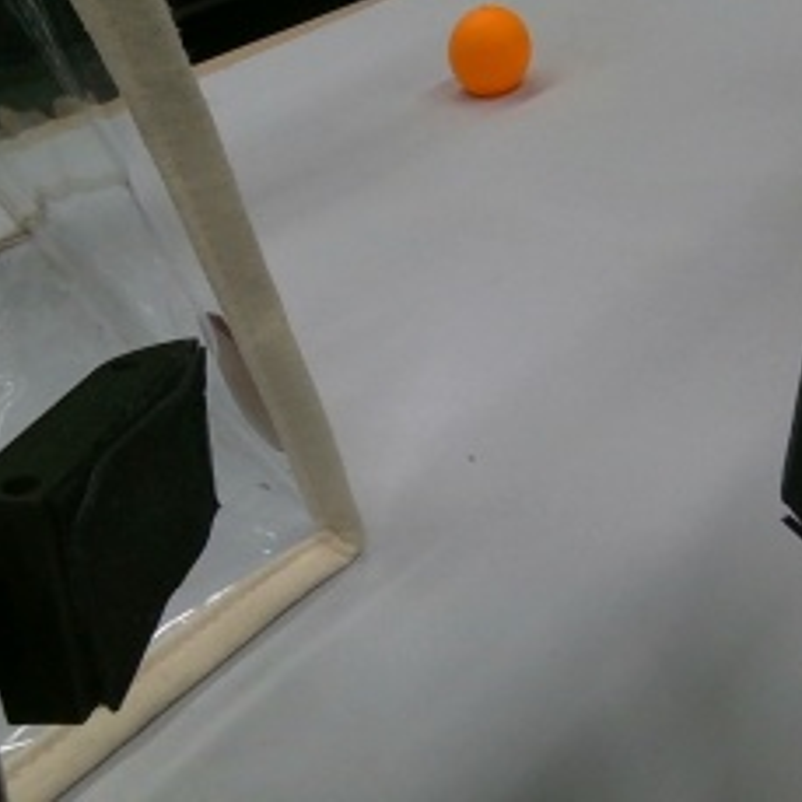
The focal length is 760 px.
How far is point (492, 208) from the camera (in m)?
0.29
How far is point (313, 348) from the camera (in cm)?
23.9
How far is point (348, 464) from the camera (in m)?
0.20
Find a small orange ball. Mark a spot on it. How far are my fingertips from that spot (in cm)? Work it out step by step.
Where the fingertips would meet: at (516, 395), depth ≈ 11.2 cm
Small orange ball: at (492, 36), depth ≈ 35.1 cm
Ahead = object depth − fingertip depth = 35.1 − 11.2 = 23.9 cm
Right of the fingertips ≈ 1.0 cm
Down from the fingertips ≈ -16.2 cm
Straight-line distance = √(ahead² + right² + down²) = √(23.9² + 1.0² + (-16.2)²) = 28.9 cm
